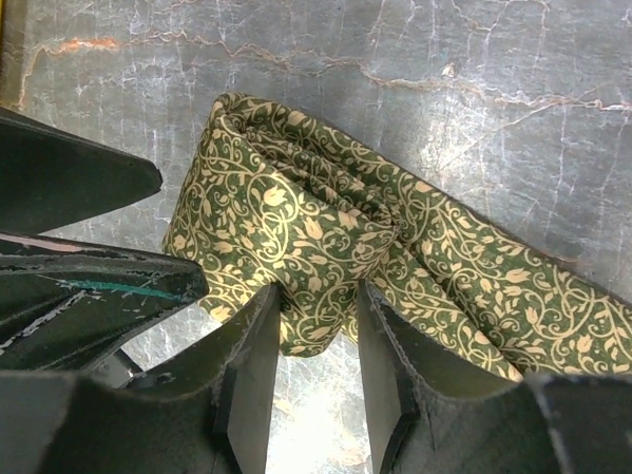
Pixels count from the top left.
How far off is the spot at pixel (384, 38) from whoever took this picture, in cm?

The camera is 16.6 cm from the spot at pixel (384, 38).

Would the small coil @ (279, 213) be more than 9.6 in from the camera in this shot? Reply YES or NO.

NO

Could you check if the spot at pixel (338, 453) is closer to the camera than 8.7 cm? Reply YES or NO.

NO

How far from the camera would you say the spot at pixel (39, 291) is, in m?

Maybe 0.115 m.

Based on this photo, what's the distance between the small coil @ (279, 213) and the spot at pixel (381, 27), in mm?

My estimate is 84 mm.

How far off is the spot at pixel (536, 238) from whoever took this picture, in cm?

I'd estimate 14.9 cm.

